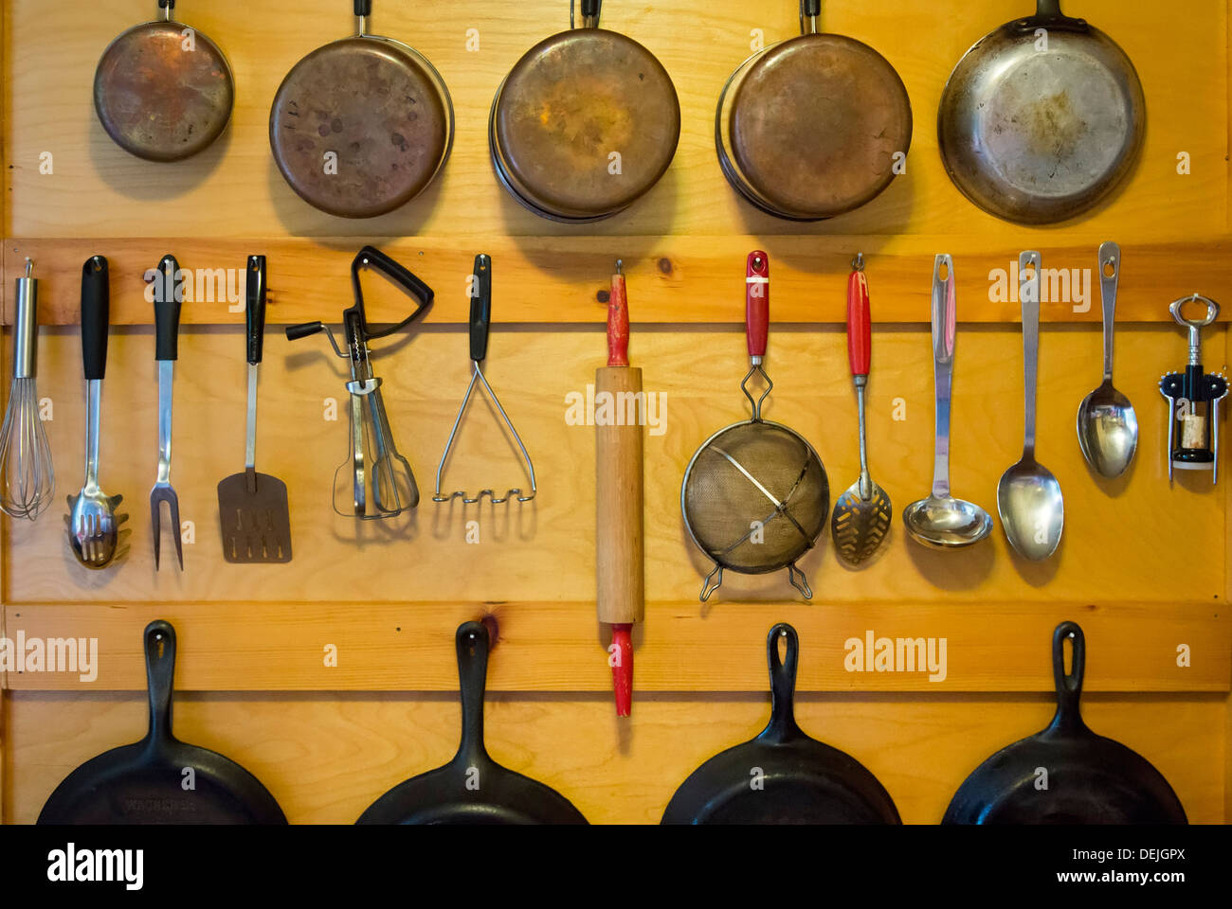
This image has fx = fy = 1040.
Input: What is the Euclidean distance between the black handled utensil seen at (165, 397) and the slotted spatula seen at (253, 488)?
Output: 122 mm
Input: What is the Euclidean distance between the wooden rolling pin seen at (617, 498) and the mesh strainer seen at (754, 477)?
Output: 140 mm
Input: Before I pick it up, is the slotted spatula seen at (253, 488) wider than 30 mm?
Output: Yep
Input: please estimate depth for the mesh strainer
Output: 1032 mm
